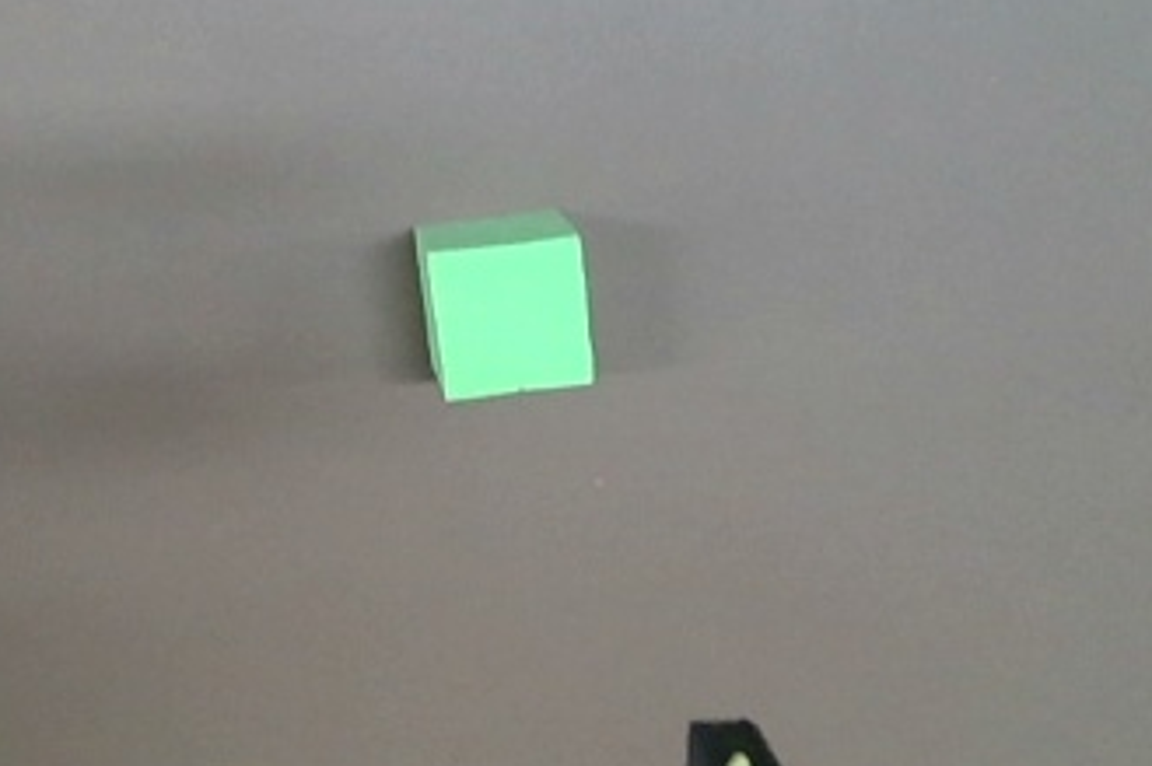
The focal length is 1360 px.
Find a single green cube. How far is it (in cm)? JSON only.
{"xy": [505, 306], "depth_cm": 52.1}
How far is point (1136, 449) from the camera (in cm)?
59.8
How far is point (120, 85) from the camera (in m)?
0.558
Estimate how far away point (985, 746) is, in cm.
62.8
